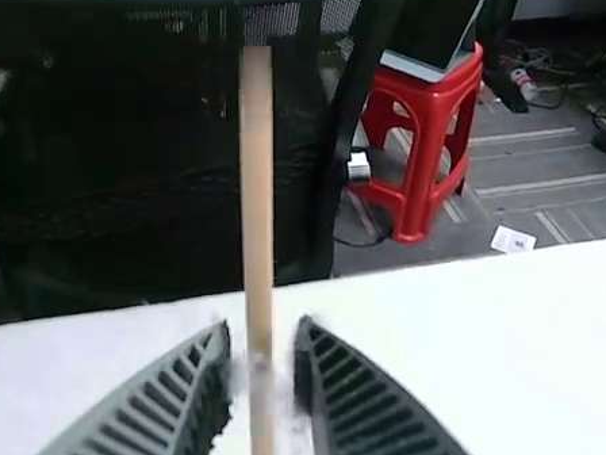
The spot at [438, 218]: more than 1000 mm from the lens or not? True or false? Answer: true
The spot at [81, 448]: more than 120 mm from the lens or not? True or false? Answer: false
The spot at [295, 75]: more than 300 mm from the lens or not? True or false? Answer: true
